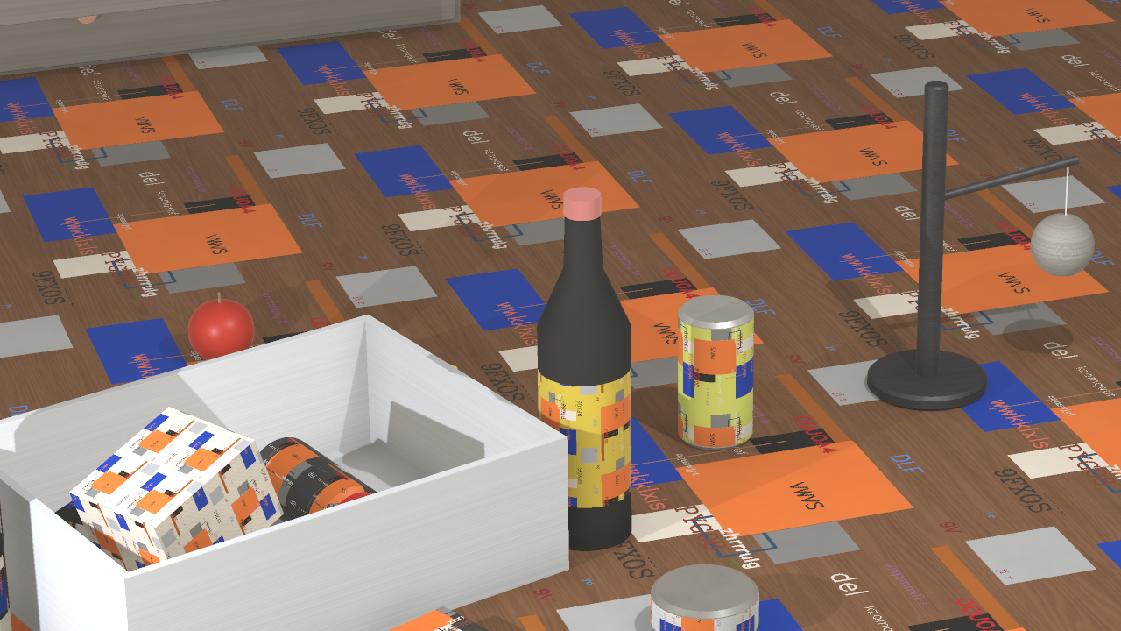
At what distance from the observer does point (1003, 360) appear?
315.1 centimetres

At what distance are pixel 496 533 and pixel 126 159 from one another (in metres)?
1.05

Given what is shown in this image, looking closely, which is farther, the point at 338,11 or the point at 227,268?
the point at 338,11

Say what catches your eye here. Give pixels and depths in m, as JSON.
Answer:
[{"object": "bottle", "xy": [588, 380], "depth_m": 2.760}, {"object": "box", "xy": [175, 492], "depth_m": 2.602}]

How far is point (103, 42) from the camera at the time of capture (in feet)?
12.78

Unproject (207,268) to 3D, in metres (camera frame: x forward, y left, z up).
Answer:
(3.372, 0.347, 0.046)

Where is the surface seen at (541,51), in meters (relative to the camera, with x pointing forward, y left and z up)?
(3.936, 0.022, 0.303)

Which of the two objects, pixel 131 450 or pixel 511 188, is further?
pixel 511 188

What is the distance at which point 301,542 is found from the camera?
2.62 metres

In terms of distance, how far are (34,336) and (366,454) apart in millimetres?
419

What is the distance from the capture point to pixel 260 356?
9.545 ft

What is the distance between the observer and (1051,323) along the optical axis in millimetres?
3224

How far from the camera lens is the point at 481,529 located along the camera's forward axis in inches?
107.28

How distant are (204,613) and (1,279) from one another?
0.85 metres

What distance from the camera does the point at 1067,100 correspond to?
3.77 meters

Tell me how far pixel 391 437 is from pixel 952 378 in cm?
51.3

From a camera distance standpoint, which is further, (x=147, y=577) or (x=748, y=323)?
(x=748, y=323)

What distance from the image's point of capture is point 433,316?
325.8 centimetres
